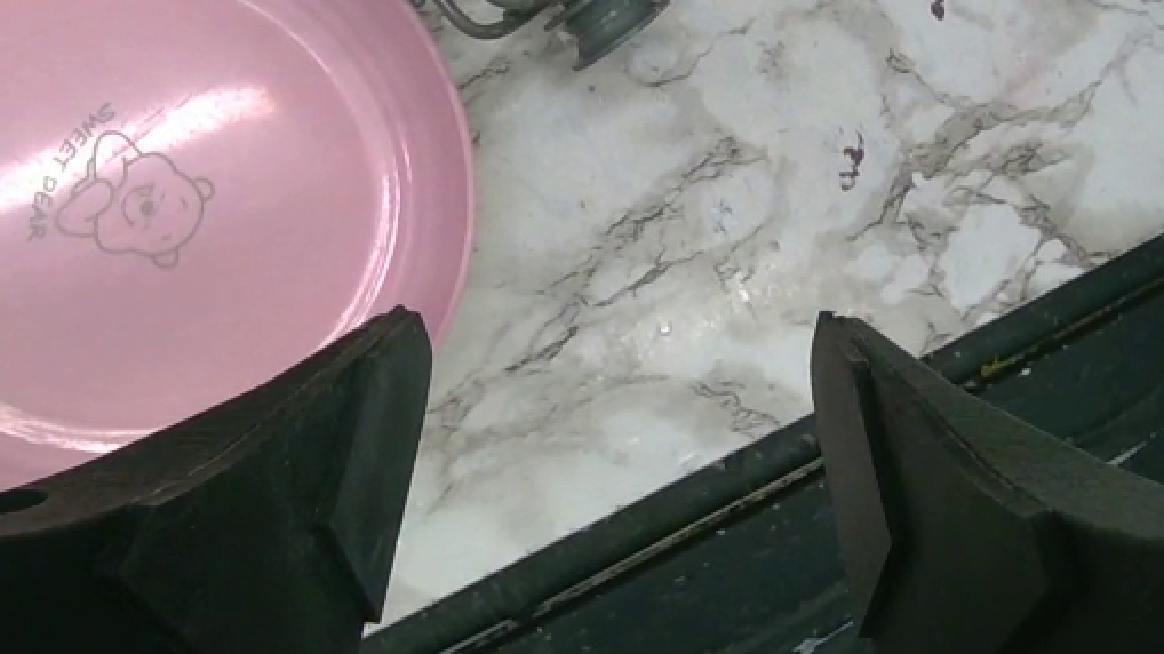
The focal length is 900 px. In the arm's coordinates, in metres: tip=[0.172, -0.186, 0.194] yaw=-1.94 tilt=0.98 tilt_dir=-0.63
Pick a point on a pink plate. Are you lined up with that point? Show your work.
Pink plate: at (197, 138)
Where the gripper would land if it went straight down: (458, 306)
Offset right in the picture: about -0.084 m
Offset up in the picture: about 0.053 m
Picture right, in the arm's axes = (cos(yaw), sin(yaw)) = (cos(-1.94), sin(-1.94)) = (-0.361, -0.933)
Picture up, in the arm's axes = (-sin(yaw), cos(yaw)) = (0.933, -0.361)
Move = offset right * picture right + offset up * picture up = -0.084 * (-0.361, -0.933) + 0.053 * (0.933, -0.361) = (0.080, 0.059) m
Goal = tip + move = (0.172, -0.186) + (0.080, 0.059) = (0.252, -0.127) m
Length of the move = sqrt(0.080^2 + 0.059^2) = 0.099 m
Lined up (within 0.02 m)? 0.099 >= 0.02, so no
